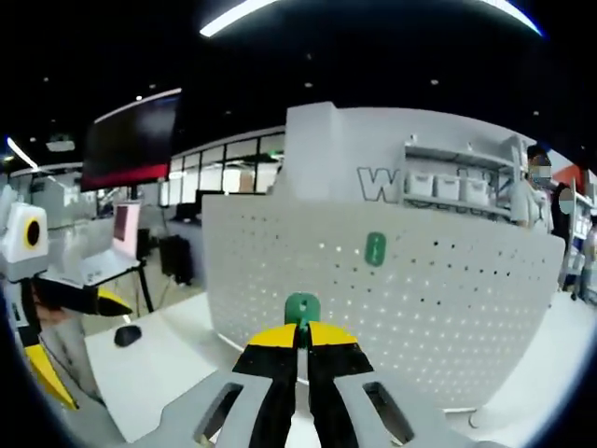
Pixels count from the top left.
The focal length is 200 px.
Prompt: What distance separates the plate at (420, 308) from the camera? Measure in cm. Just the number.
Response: 21.9

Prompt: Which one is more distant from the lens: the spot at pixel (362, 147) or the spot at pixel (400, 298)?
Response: spot at pixel (362, 147)

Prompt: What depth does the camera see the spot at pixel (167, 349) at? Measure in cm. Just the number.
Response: 34.7

